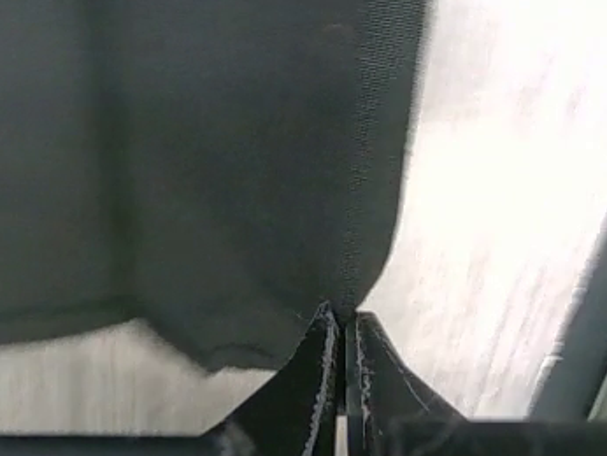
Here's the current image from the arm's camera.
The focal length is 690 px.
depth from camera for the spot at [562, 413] It's roughly 24.1 cm from the lens.
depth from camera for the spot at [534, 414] It's roughly 24.2 cm from the lens.
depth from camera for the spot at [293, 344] It's roughly 22.9 cm from the lens.
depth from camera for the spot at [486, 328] It's roughly 22.4 cm from the lens.
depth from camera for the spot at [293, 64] It's roughly 18.6 cm from the lens.
